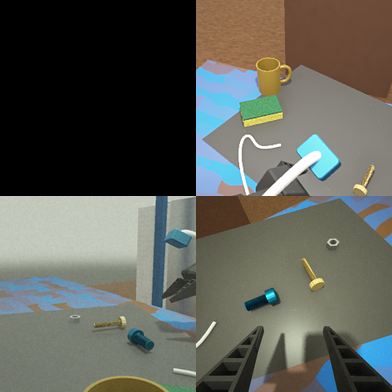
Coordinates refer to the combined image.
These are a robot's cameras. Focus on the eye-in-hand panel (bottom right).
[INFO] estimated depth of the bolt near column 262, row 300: 0.198 m.
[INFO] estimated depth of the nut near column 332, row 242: 0.264 m.
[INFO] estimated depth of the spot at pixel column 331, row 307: 0.198 m.
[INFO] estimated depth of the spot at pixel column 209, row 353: 0.187 m.
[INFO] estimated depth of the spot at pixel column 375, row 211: 0.310 m.
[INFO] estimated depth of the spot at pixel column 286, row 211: 0.365 m.
